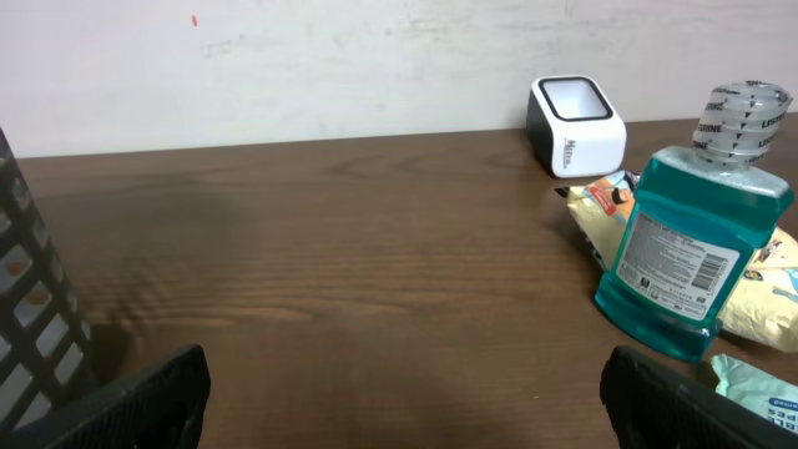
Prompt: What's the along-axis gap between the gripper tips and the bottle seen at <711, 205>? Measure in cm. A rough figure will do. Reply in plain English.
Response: The bottle seen at <711, 205> is 13 cm ahead.

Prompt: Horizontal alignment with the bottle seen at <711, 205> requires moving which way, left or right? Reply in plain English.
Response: From what I can see, right.

